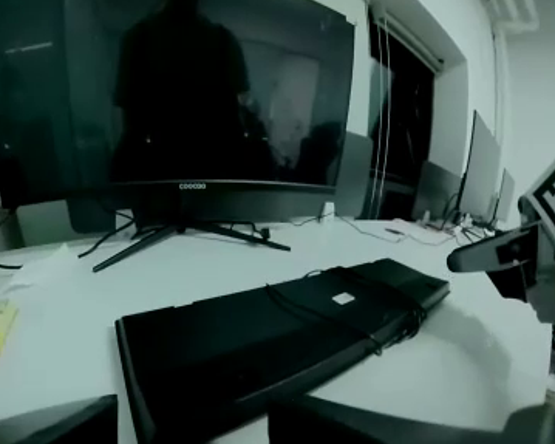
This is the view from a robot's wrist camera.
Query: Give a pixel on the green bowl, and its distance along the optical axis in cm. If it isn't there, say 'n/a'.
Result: n/a
Query: Work out whether the keyboard seen at (272, 338) or the spot at pixel (360, 300) is the more distant one. If it isn't there, say 'n/a'.
Result: the spot at pixel (360, 300)
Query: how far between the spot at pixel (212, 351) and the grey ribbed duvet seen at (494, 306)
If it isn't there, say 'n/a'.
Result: n/a
